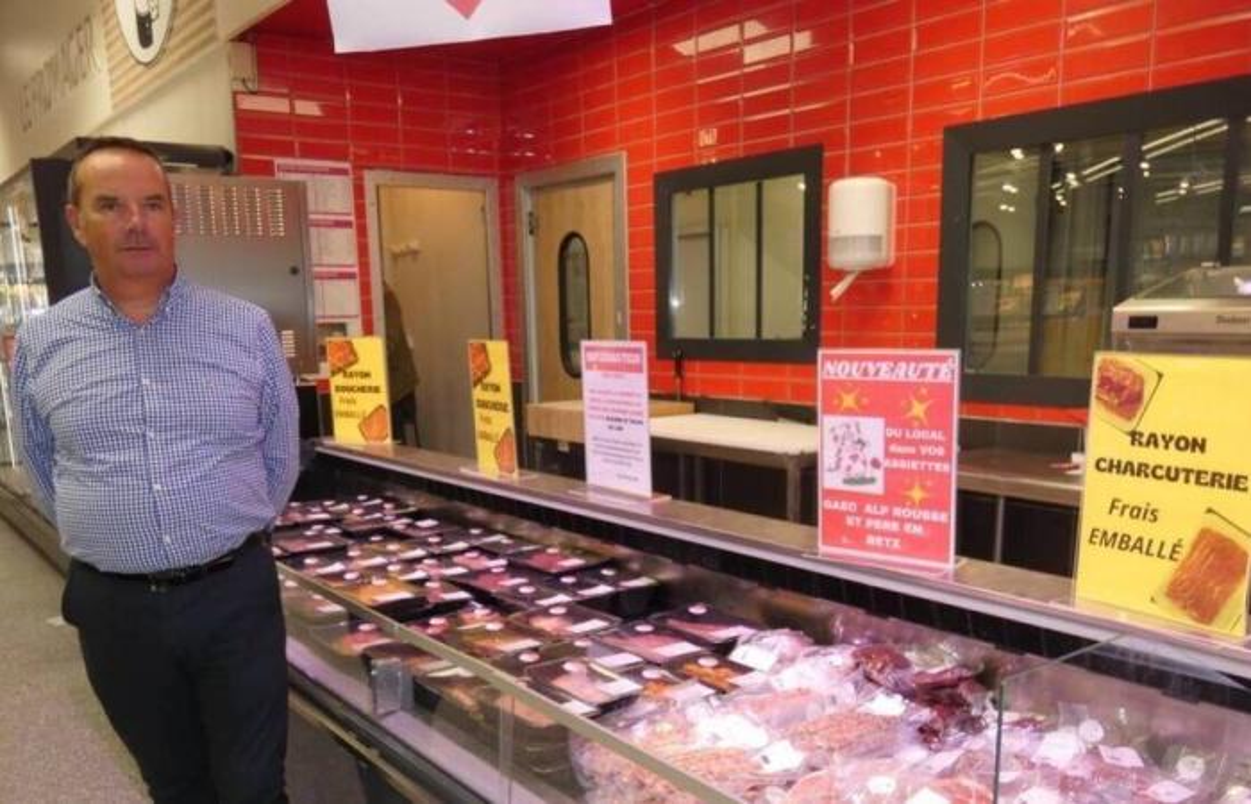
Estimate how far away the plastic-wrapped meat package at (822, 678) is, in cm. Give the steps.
Edge pixels: (769, 675), (861, 694)
Actual span: about 16.8 cm
Apparent span = sqrt((861 - 769)^2 + (694 - 675)^2) = 94 px
Focal length: about 880 px
Depth = focal length * actual span / apparent span = 880 * 16.8 / 94 = 157.3 cm
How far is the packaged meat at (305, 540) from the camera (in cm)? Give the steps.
Edge pixels: (272, 547), (346, 538)
Actual span: about 21.6 cm
Apparent span = sqrt((346 - 272)^2 + (547 - 538)^2) = 75 px
Depth = focal length * actual span / apparent span = 880 * 21.6 / 75 = 253.4 cm
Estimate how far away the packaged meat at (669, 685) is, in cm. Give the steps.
Edge pixels: (624, 673), (715, 692)
Actual span: about 16.7 cm
Apparent span = sqrt((715 - 624)^2 + (692 - 673)^2) = 93 px
Depth = focal length * actual span / apparent span = 880 * 16.7 / 93 = 158.0 cm
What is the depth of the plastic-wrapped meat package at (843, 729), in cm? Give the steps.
Edge pixels: (786, 733), (900, 733)
Actual span: about 18.5 cm
Apparent span = 900 - 786 = 114 px
Depth = focal length * actual span / apparent span = 880 * 18.5 / 114 = 142.8 cm
